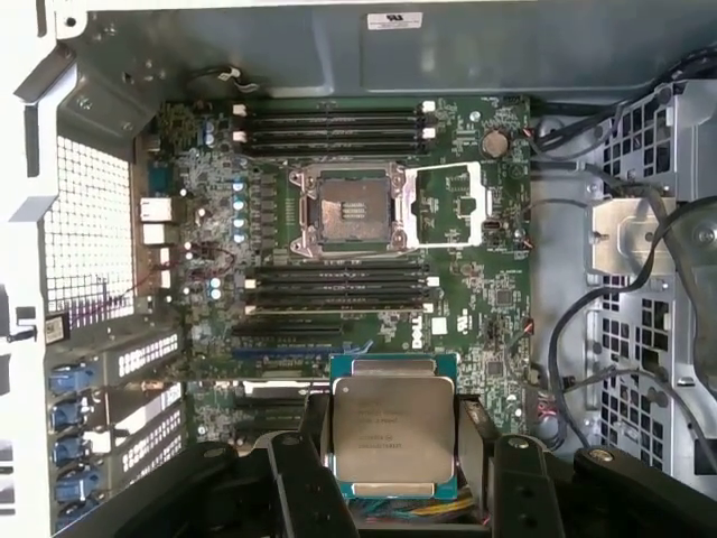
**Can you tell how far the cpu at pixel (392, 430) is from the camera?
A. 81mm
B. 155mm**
B.

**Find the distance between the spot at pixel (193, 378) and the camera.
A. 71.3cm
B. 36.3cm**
B.

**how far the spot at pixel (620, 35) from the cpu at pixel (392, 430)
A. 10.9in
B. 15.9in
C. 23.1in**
A.

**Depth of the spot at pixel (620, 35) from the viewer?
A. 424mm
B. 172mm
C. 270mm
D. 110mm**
C.

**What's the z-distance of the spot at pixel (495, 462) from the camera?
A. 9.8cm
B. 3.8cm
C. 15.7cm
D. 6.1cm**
A.

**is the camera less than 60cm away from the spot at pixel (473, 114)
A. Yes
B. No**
A.

